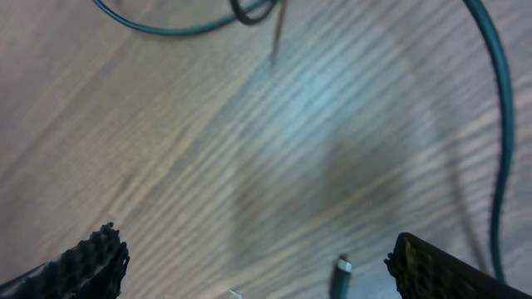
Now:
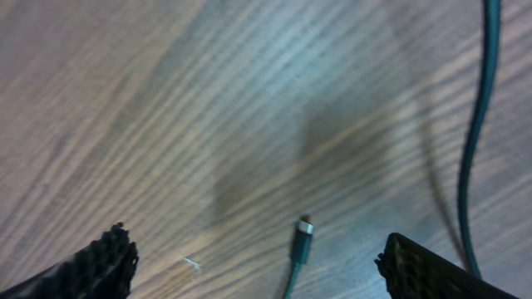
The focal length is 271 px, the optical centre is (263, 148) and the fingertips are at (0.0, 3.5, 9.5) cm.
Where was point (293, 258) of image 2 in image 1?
[332, 294]
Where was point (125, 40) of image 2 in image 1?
[188, 96]
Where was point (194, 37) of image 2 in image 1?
[246, 95]
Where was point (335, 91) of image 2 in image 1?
[370, 143]
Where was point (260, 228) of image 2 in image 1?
[301, 265]
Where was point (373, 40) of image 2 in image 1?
[404, 99]
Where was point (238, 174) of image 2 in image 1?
[283, 214]
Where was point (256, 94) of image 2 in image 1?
[299, 144]
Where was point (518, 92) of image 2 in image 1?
out of view
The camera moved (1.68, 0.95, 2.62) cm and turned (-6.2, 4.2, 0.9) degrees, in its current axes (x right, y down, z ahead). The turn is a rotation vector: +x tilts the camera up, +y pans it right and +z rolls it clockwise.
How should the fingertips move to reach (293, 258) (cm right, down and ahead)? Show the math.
Same point in image 1: (332, 294)
Lens distortion: small, but the point shifts too little to triangulate reliably
Depth by eye ≈ 17.8 cm
Right of the camera = (x - centre x) * depth / focal length = (293 - 263) * 17.8 / 271 = 2.0 cm
Down from the camera = (y - centre y) * depth / focal length = (258 - 148) * 17.8 / 271 = 7.2 cm
Offset = (right, down, depth) - fingertips = (2.0, 7.2, 17.8) - (0.0, 3.5, 9.5) = (2.0, 3.7, 8.3) cm
Between the fingers? no
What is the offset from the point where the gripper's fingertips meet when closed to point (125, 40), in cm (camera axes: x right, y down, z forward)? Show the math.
Same point in image 1: (188, 96)
Lens distortion: small
Corrected for the turn = (188, 96) rotated by (6.2, -4.2, -0.9) degrees = (163, 65)
Parallax in x = 163 - 125 = 38 px
Pixels from centre = 163 - 263 = -100 px
Depth = (focal length * move right - pixels from centre * move ahead) / parallax = (271 * 1.68 - (-100) * 2.62) / 38 = (455.28 - (-262)) / 38 = 717.28 / 38 = 18.9 cm
Right of the camera = (x - centre x) * depth / focal length = (125 - 263) * 18.9 / 271 = -9.6 cm
Down from the camera = (y - centre y) * depth / focal length = (40 - 148) * 18.9 / 271 = -7.5 cm
Offset = (right, down, depth) - fingertips = (-9.6, -7.5, 18.9) - (0.0, 3.5, 9.5) = (-9.6, -11.0, 9.4) cm
Between the fingers? no
